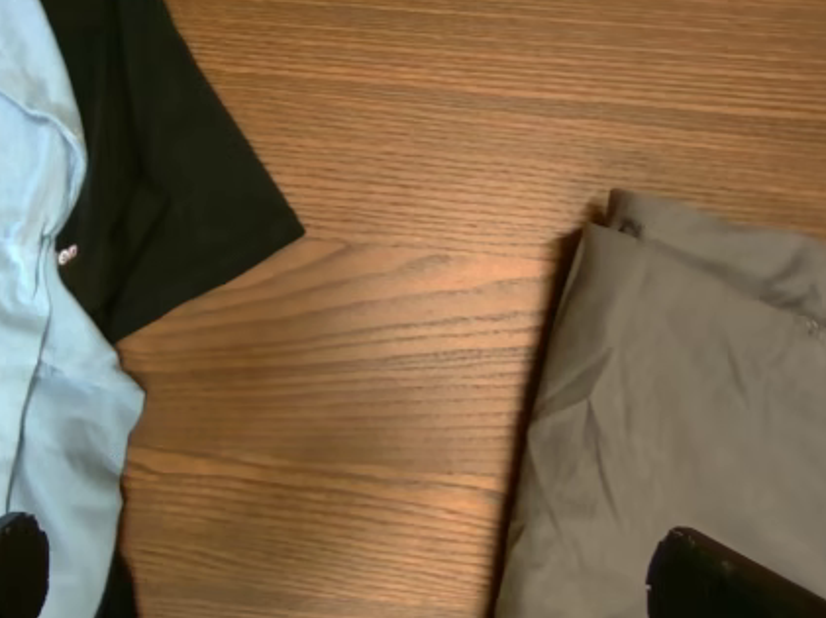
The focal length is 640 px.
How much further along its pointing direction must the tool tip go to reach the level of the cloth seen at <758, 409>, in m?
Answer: 0.204
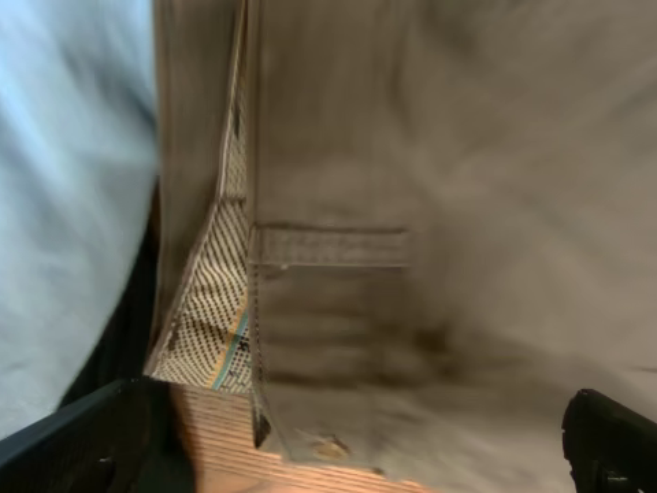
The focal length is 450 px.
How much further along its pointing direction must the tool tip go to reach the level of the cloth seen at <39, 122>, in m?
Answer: 0.061
